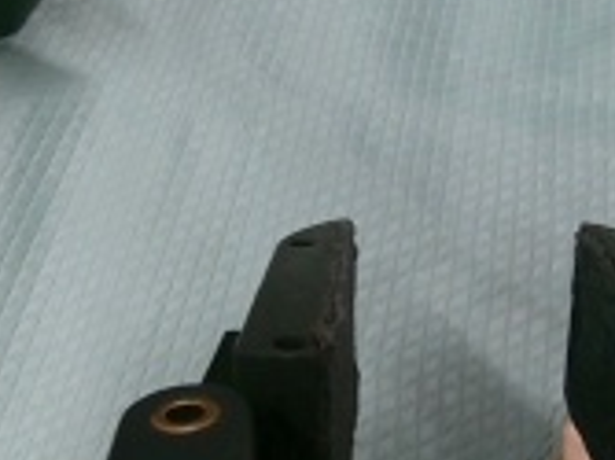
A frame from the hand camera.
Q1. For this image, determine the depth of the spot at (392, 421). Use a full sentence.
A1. From where the picture was taken, the spot at (392, 421) is about 11.8 cm away.

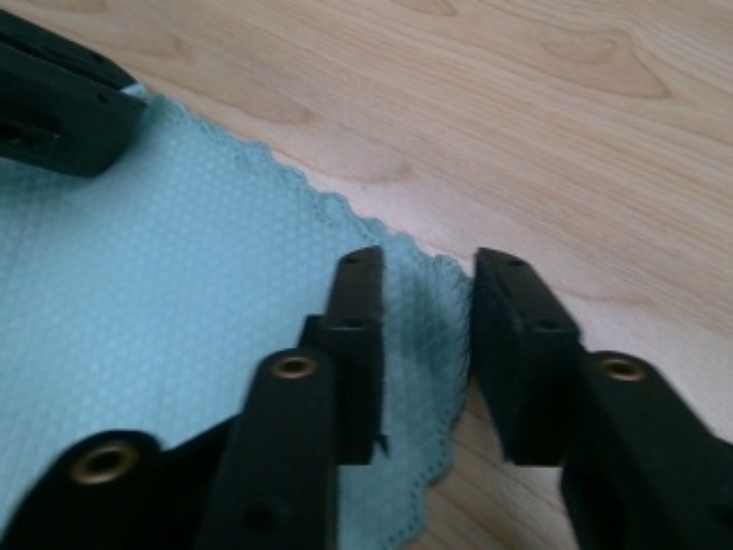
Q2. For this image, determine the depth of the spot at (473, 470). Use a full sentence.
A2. From where the picture was taken, the spot at (473, 470) is about 9.9 cm away.

